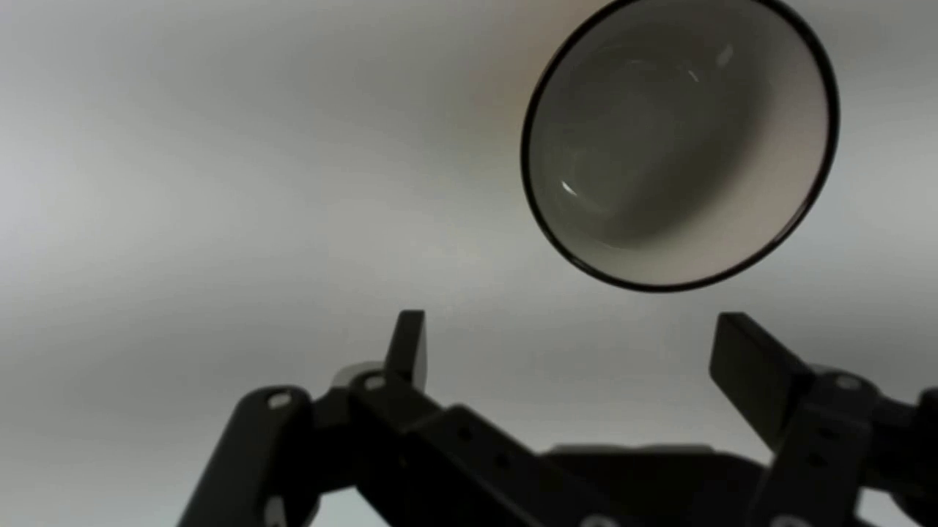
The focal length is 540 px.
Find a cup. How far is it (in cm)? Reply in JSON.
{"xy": [659, 146], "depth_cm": 24.1}
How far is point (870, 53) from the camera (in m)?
0.229
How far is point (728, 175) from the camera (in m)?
0.211
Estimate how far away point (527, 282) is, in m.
0.272
